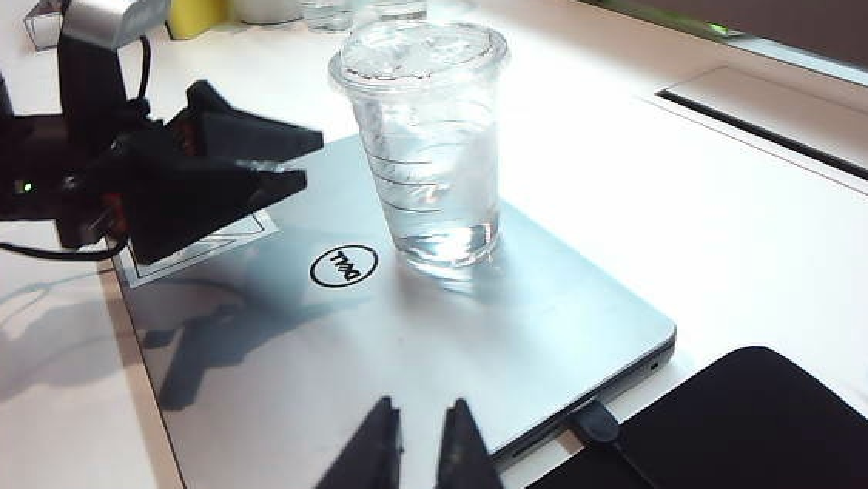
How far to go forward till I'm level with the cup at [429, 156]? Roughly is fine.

25 cm

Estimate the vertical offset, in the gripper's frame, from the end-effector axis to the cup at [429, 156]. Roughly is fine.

down: 11 cm

